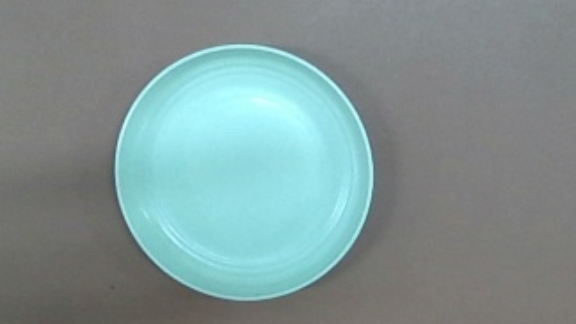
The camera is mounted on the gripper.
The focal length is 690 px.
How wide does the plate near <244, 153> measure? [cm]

Around 19.8 cm across.

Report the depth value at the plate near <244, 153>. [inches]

Close to 21.1 in.

